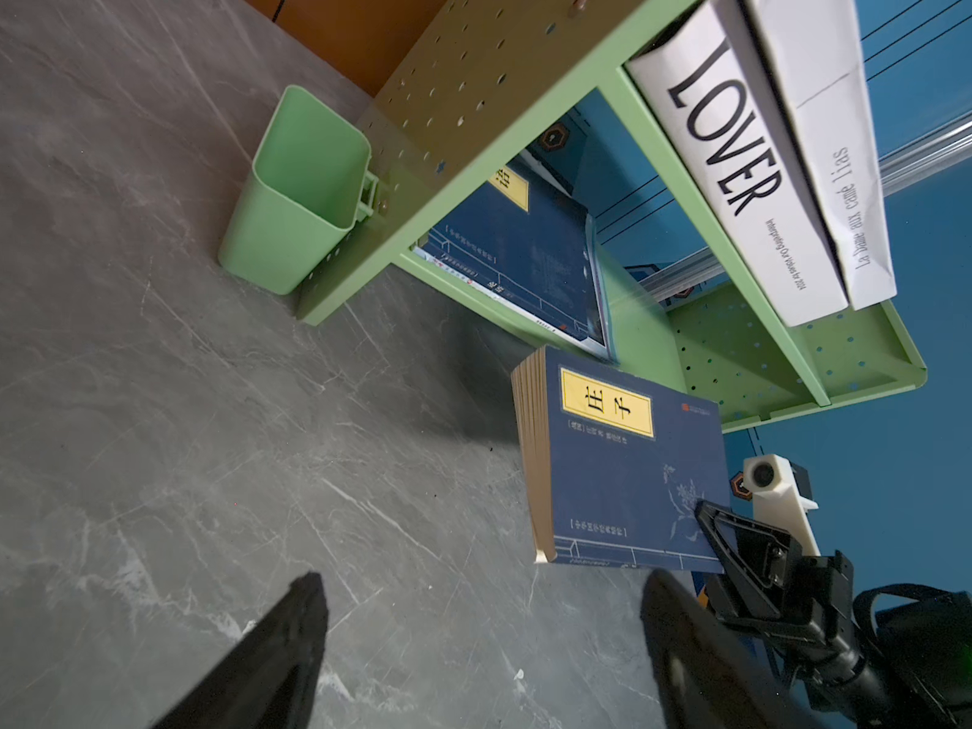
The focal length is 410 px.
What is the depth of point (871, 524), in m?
0.619
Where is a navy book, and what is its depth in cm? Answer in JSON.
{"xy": [619, 439], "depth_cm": 30.1}
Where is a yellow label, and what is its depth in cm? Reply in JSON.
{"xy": [594, 399], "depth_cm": 30.1}
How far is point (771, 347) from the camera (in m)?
0.533
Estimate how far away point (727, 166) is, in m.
0.206
